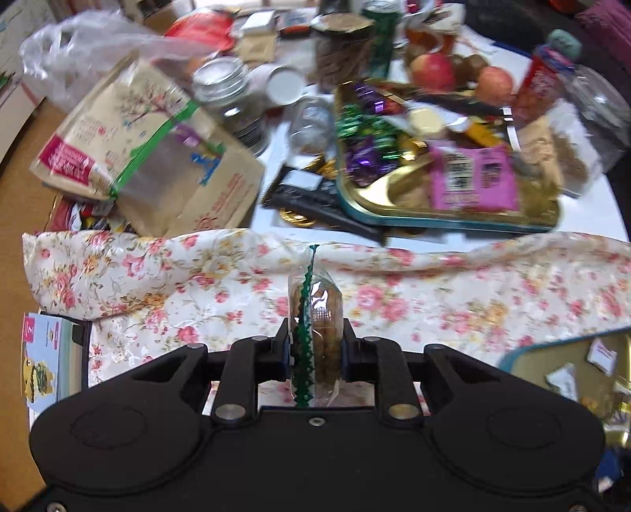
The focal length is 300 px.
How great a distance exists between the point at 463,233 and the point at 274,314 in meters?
0.222

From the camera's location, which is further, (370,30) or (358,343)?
(370,30)

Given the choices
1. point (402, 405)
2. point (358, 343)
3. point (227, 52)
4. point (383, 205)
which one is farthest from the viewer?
point (227, 52)

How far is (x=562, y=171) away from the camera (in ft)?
1.020

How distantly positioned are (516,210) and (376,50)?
0.297 m

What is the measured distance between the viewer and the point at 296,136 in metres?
0.329

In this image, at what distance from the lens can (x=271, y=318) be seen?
0.934ft

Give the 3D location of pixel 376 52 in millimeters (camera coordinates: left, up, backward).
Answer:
(-87, 304, -354)

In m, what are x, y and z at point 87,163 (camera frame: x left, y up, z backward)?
(0.220, 0.089, -0.206)

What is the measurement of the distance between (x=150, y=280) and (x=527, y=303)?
0.409 metres

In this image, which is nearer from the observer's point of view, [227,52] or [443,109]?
[443,109]

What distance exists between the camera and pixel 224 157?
0.291m

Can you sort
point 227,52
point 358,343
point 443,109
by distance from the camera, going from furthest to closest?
point 227,52
point 443,109
point 358,343

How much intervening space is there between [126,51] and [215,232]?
247 millimetres

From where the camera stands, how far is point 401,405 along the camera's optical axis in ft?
0.203

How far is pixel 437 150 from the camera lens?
271 millimetres

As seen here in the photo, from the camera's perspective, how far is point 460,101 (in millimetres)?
292

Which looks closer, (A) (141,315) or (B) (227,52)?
(A) (141,315)

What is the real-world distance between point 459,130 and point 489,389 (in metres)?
0.294

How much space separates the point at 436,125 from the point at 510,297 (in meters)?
0.209

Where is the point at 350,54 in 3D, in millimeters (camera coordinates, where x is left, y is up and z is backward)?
(-43, 269, -322)

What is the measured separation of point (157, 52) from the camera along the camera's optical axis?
0.251 metres

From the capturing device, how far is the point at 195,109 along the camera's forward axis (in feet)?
0.931
